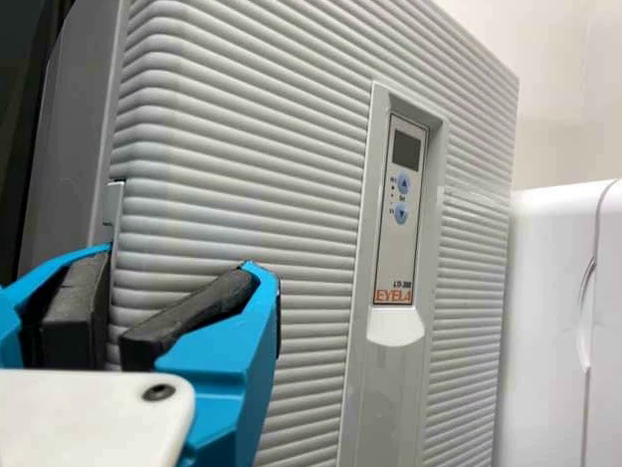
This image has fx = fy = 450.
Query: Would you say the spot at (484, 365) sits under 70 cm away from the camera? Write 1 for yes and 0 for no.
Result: 1
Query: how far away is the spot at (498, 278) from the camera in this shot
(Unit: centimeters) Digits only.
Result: 35.3
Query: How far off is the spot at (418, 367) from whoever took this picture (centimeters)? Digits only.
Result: 28.0
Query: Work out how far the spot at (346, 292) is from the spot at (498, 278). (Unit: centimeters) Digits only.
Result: 17.0
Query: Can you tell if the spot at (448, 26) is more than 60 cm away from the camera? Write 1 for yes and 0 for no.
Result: 0
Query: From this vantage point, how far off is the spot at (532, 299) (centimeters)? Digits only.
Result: 35.2
